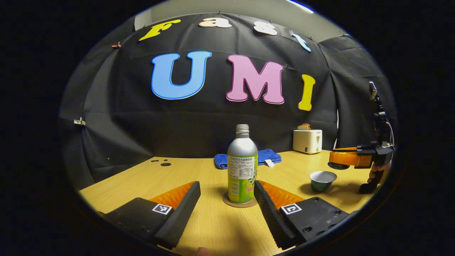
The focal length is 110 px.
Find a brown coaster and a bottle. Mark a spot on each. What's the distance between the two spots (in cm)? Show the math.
Brown coaster: at (240, 205), depth ~ 19.2 cm
Bottle: at (242, 150), depth ~ 19.6 cm
Offset in the image plane ~ 14.4 cm
Depth offset = 19.6 - 19.2 = 0.4 cm
Distance = sqrt(offset in the image plane**2 + depth offset**2) = sqrt(14.4**2 + 0.4**2) = 14.4 cm
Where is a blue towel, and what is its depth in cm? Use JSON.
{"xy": [266, 154], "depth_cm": 58.4}
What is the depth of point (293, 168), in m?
0.40
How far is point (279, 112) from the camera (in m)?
0.63
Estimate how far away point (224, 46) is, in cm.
48.7
